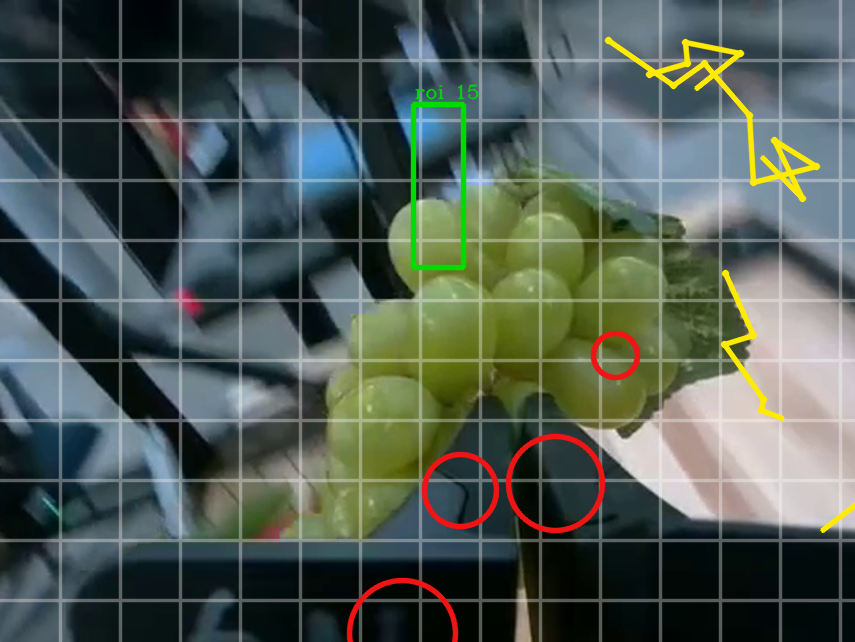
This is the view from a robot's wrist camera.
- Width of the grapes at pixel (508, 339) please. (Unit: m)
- 0.015 meters
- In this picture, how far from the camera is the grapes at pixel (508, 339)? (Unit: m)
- 0.115 meters
